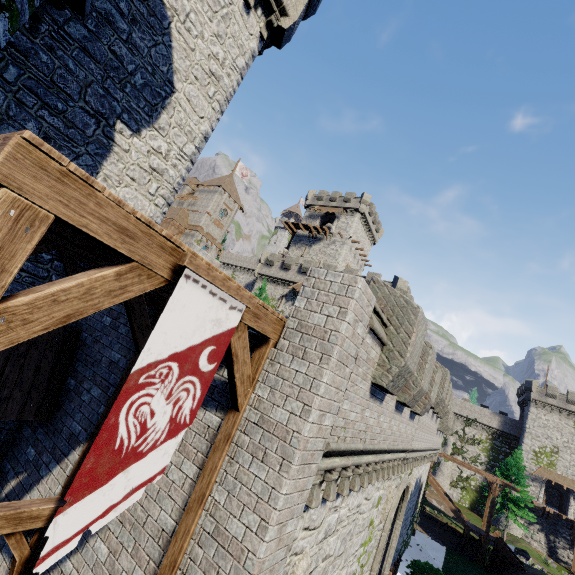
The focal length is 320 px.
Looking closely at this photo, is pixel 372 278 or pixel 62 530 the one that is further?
pixel 372 278

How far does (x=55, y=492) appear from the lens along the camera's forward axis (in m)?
5.98

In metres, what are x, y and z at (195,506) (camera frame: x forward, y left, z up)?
(4.63, 1.31, -3.10)

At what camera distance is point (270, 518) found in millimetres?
4206

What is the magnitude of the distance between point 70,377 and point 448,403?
64.7 feet

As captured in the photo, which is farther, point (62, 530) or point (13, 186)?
point (62, 530)

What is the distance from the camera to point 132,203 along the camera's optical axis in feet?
27.3

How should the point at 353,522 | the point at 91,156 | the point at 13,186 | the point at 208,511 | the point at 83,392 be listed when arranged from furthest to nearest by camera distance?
the point at 353,522 → the point at 91,156 → the point at 83,392 → the point at 208,511 → the point at 13,186

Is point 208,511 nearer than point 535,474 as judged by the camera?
Yes

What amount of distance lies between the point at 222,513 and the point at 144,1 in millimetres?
10781

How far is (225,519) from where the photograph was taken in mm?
4443

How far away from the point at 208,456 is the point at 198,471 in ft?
0.96

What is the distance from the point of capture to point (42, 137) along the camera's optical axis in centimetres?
647

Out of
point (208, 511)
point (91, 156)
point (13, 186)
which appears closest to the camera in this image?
point (13, 186)

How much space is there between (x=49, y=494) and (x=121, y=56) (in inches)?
372

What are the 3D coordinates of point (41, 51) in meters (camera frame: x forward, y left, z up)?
(6.13, 4.92, 4.72)

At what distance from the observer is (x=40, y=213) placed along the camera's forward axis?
2.27 metres

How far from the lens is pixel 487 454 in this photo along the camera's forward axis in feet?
183

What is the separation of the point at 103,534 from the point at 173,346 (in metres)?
4.20

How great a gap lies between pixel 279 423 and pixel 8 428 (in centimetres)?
651

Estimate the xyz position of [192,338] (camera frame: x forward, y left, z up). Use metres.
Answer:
(3.47, 1.03, -0.55)

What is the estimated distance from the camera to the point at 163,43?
26.4 feet

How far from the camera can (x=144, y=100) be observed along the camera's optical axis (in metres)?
7.98
